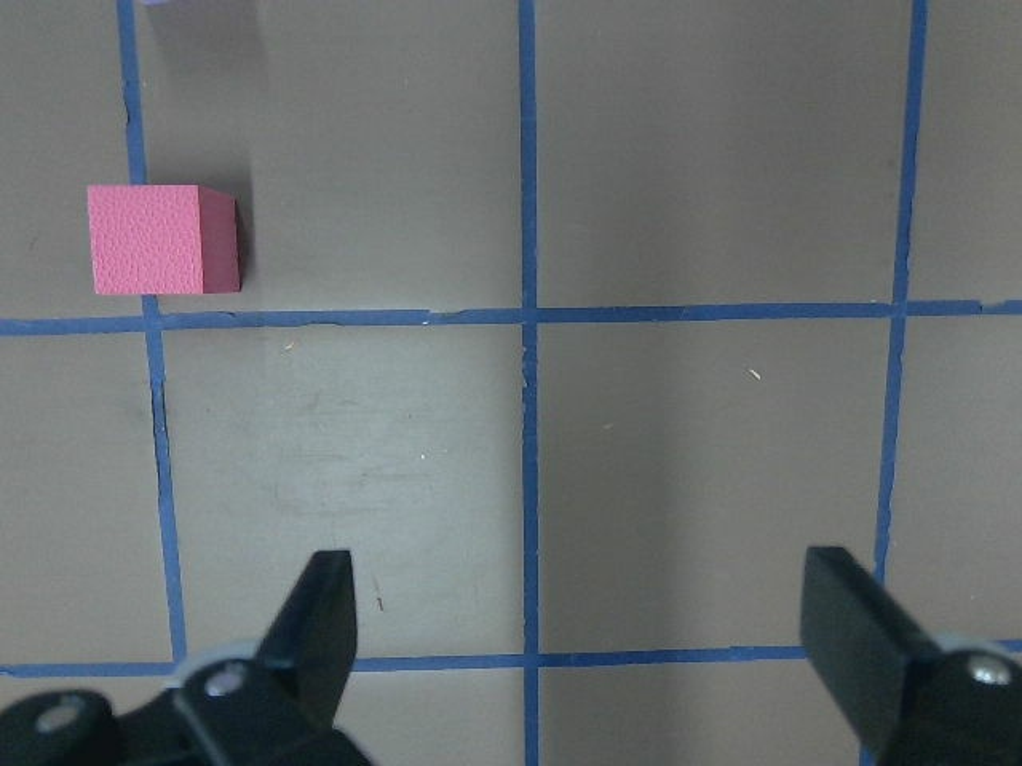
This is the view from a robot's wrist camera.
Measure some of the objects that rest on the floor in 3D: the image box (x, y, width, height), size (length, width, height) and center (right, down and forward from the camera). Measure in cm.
1. pink foam block: [88, 185, 152, 110]; [6.5, 5.8, 6.0]; [-19.7, -8.3, 44.0] cm

